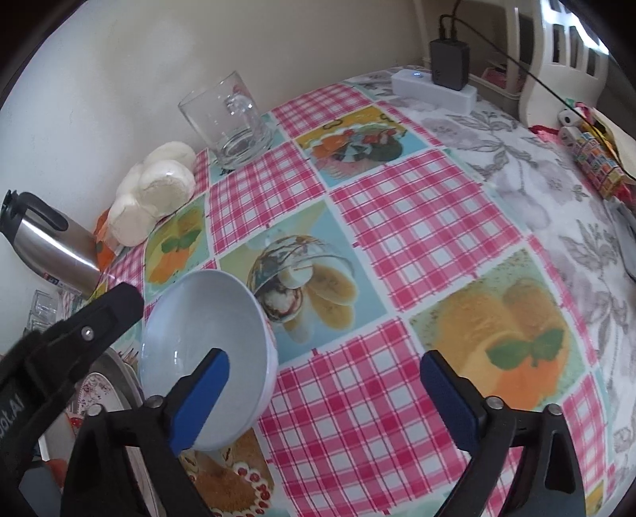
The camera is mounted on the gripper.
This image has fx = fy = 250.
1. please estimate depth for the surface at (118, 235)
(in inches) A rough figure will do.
Roughly 10 inches.
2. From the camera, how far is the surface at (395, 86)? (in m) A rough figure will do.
I'd estimate 0.25 metres.
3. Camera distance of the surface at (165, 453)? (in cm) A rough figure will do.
4 centimetres, roughly.
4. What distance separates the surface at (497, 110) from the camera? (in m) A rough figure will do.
Roughly 0.20 metres from the viewpoint.
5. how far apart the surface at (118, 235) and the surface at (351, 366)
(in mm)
The distance is about 341 millimetres.
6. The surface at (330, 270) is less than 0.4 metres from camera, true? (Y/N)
Y
